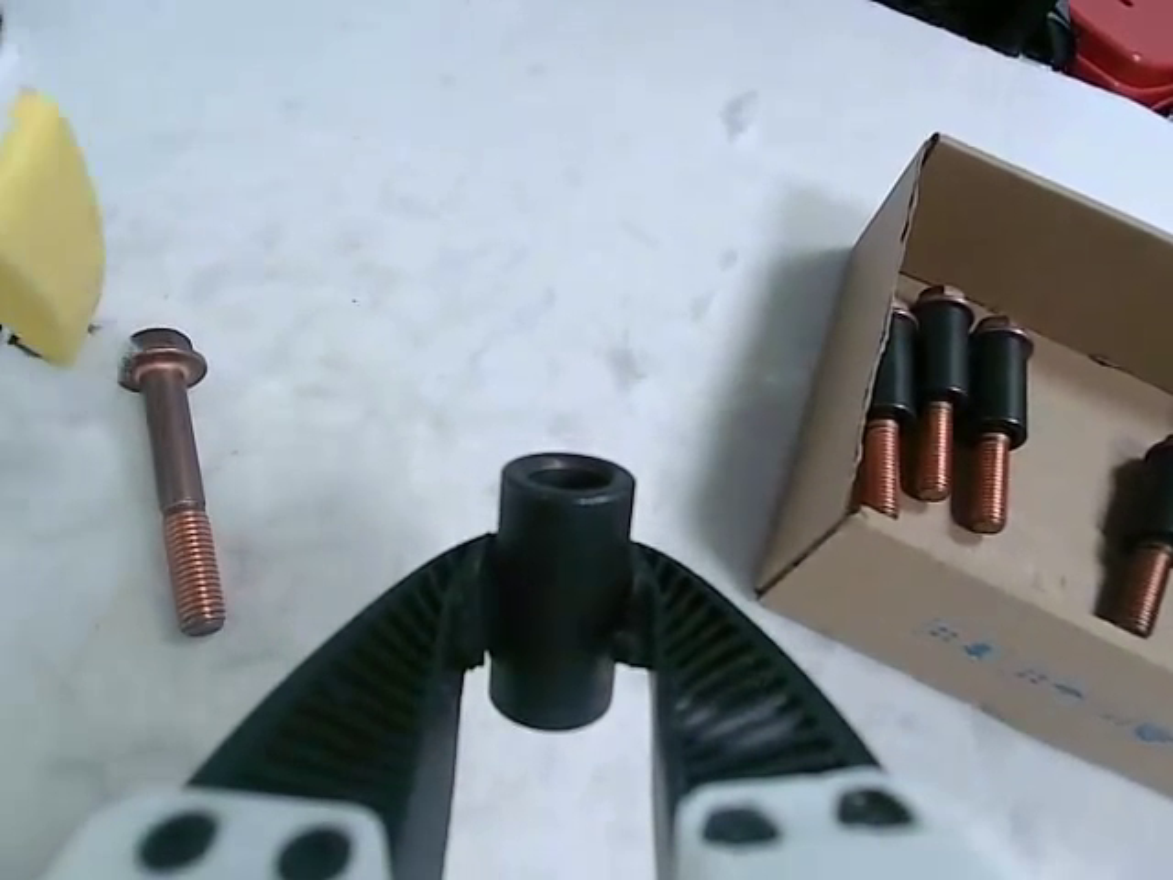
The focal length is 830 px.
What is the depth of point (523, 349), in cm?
24.1
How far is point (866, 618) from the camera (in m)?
0.183
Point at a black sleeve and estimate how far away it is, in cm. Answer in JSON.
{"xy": [554, 539], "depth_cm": 11.5}
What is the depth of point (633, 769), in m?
0.181
